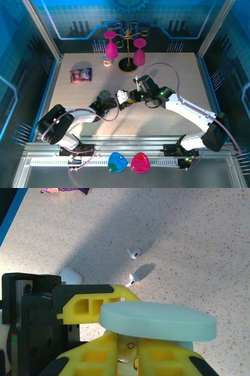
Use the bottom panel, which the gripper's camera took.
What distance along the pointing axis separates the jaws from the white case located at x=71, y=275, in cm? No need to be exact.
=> 24
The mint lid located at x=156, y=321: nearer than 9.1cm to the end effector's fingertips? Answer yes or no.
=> Yes.
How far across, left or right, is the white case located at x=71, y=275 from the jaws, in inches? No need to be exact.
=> 5 to the left
